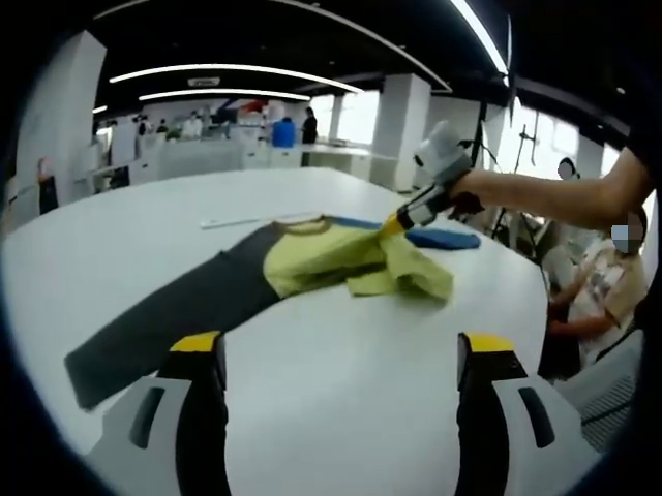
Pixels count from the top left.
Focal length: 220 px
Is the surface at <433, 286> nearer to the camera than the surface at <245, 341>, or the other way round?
The surface at <245, 341>
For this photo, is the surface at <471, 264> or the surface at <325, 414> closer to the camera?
The surface at <325, 414>
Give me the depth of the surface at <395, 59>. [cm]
280 cm
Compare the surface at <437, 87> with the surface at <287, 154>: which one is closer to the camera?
The surface at <287, 154>
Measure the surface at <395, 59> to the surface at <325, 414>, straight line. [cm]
448 cm
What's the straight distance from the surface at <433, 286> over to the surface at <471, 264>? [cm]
20 cm
